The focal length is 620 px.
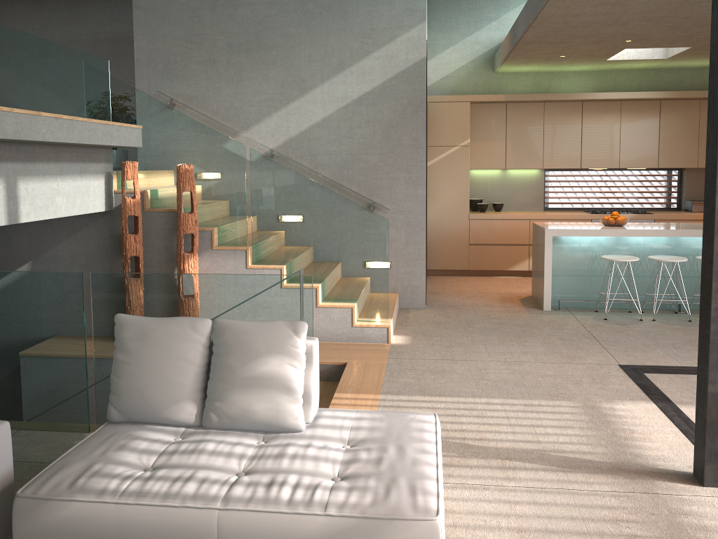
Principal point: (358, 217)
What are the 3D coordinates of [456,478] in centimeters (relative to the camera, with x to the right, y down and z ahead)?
(50, 133, 317)

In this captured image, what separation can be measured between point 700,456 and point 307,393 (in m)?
1.99

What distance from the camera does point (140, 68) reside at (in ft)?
23.2

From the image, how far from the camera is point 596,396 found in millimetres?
4276

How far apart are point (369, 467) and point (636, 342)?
3.94m

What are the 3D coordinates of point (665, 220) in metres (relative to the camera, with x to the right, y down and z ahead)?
(4.22, 0.04, 8.52)

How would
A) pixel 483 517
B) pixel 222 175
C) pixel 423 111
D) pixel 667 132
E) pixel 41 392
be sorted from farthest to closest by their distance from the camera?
pixel 667 132 → pixel 423 111 → pixel 222 175 → pixel 41 392 → pixel 483 517

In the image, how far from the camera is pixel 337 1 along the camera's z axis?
22.2ft

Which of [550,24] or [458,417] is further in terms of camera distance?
[550,24]

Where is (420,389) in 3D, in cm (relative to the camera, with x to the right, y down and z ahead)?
(44, 123, 443)

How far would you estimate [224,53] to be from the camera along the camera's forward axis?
694cm

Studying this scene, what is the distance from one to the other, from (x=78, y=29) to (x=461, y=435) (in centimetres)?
909

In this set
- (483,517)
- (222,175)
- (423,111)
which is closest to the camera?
(483,517)

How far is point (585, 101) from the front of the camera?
8.74 metres

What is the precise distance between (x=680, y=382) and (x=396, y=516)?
3.34m

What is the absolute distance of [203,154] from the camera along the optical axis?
5.70 metres

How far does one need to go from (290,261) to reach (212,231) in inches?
30.1

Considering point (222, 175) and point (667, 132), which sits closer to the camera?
point (222, 175)

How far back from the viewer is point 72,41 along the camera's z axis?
390 inches

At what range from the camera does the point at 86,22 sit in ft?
32.3

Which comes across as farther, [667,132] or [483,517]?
[667,132]

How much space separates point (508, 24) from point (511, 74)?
0.71 m

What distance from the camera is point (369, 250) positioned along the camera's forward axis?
18.4ft
